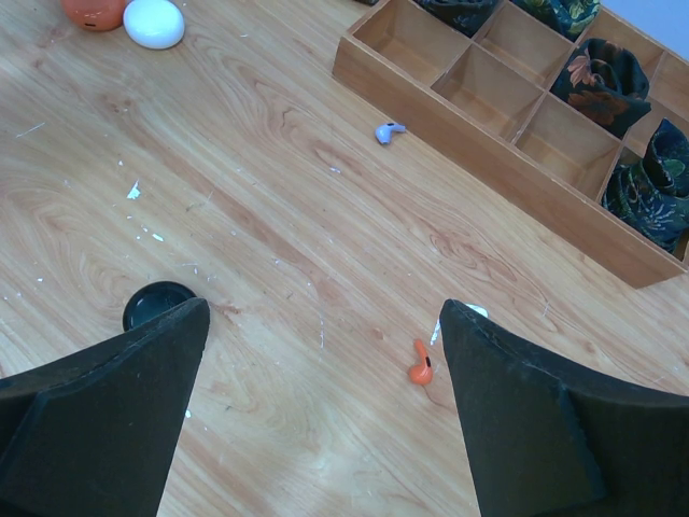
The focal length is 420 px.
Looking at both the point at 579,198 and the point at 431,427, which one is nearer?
the point at 431,427

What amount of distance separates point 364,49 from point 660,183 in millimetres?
267

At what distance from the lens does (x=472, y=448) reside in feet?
0.39

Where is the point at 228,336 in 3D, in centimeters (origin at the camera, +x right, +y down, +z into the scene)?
(-7.8, 5.6, 28.9)

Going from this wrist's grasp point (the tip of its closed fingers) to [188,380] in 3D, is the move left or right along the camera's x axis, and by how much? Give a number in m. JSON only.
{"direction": "left", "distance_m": 0.042}

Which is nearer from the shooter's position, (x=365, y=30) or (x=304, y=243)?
(x=304, y=243)

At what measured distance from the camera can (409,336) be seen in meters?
0.32

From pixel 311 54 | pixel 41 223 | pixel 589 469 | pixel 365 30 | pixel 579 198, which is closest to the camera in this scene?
pixel 589 469

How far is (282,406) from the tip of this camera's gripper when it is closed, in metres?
0.16

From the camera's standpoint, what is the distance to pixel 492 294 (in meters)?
0.34

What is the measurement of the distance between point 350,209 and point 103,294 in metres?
0.19

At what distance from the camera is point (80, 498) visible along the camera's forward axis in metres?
0.08

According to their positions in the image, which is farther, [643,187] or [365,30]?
[365,30]

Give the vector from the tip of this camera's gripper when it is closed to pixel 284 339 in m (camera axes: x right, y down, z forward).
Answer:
(-0.034, 0.040, 0.147)

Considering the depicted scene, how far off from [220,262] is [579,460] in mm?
275

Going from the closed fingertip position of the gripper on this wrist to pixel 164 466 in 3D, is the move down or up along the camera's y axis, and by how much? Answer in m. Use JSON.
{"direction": "down", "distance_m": 0.039}

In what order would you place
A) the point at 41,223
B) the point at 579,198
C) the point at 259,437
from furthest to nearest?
the point at 579,198 > the point at 41,223 > the point at 259,437

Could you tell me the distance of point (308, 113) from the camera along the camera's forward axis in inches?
14.81

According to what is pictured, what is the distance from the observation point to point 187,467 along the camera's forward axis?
255 mm

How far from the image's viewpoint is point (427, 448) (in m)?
0.29

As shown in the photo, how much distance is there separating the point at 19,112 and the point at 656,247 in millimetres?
515

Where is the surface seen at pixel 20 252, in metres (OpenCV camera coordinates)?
(-0.218, -0.002, 0.282)

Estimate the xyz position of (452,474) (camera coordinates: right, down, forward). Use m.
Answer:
(0.077, 0.150, 0.286)

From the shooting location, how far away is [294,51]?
40.1 centimetres

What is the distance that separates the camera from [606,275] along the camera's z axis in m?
0.38

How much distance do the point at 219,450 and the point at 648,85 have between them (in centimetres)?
47.7

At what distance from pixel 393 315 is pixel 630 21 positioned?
456 millimetres
